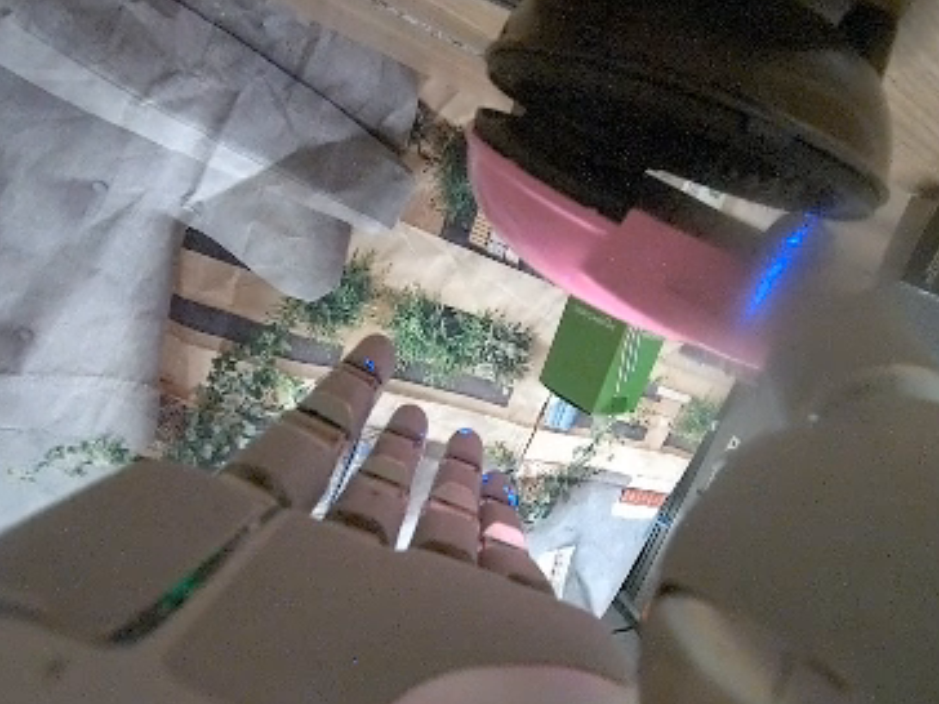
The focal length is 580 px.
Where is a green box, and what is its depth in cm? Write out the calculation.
Position in the image: (599, 362)
Opposite edges: (552, 342), (646, 385)
Apparent size = √((646 - 552)² + (385 - 342)²) = 103 px
Actual size ≈ 8.6 cm
Distance from the camera = focal length · actual size / apparent size = 580 · 8.6 / 103 = 48.4 cm
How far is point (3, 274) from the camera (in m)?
0.554
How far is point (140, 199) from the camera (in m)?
0.585
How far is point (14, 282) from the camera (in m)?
0.561
